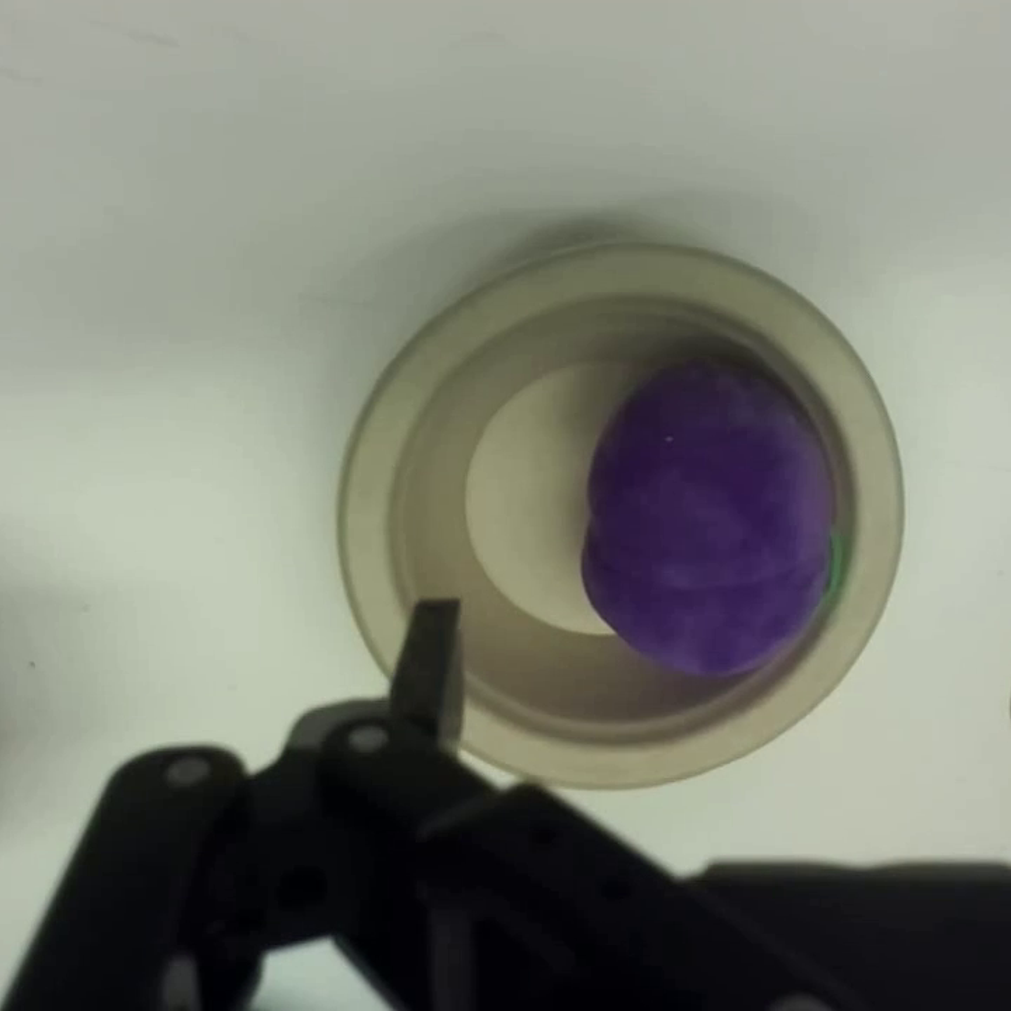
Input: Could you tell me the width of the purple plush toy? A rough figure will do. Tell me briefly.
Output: 6cm or so.
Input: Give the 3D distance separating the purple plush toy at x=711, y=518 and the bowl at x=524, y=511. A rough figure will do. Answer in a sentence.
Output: It's about 8cm.
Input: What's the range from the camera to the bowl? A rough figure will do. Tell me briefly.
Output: 32cm.
